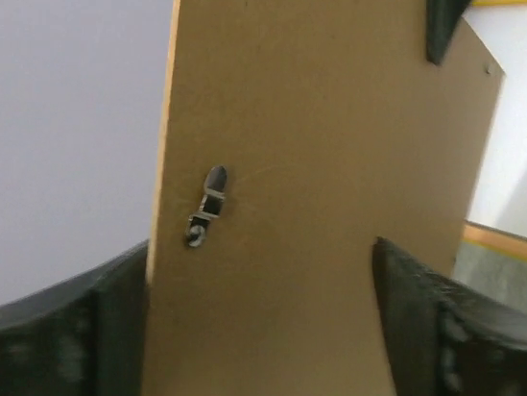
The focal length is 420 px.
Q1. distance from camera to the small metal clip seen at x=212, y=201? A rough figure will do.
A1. It's roughly 12 centimetres from the lens.

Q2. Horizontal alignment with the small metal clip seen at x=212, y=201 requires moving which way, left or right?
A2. Left.

